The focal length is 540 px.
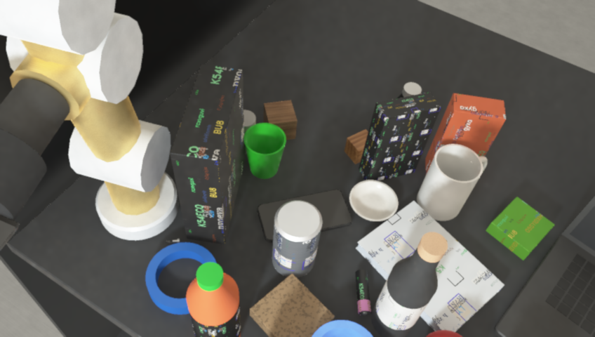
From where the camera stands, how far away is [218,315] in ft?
2.070

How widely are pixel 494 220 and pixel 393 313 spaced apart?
275 millimetres

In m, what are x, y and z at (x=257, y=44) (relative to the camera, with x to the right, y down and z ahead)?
(-0.083, -0.259, 1.123)

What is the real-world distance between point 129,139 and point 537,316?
0.632m

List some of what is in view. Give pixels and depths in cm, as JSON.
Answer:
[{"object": "bottle", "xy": [214, 302], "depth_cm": 62.1}, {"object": "mug", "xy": [446, 190], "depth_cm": 82.8}, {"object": "bowl", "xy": [373, 200], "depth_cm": 90.4}]

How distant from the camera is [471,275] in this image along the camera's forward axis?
2.675 ft

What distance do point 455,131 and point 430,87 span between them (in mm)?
256

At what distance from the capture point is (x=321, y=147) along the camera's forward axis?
96.9 centimetres

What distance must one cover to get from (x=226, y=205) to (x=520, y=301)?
463 millimetres

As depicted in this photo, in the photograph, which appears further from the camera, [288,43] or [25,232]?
[288,43]

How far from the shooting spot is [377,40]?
1157 millimetres

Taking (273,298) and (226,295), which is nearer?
(226,295)

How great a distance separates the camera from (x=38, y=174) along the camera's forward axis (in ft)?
1.632

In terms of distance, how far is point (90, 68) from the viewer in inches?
21.14

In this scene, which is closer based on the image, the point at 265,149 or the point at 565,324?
the point at 565,324

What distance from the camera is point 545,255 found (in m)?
0.868

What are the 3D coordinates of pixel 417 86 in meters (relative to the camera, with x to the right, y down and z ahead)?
(0.205, -0.140, 0.913)

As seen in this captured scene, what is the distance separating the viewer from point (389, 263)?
0.818 meters
